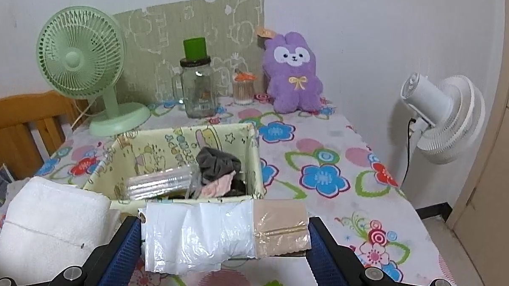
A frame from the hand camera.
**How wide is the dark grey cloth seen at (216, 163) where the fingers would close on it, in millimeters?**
My estimate is 48 mm.

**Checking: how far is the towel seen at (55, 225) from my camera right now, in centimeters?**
I'd say 11.1 cm.

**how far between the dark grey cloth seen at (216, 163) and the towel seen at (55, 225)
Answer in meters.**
It comes to 0.234 m.

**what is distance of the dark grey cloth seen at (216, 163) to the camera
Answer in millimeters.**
Around 330 mm.

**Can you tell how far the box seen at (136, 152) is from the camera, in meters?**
0.377 m.

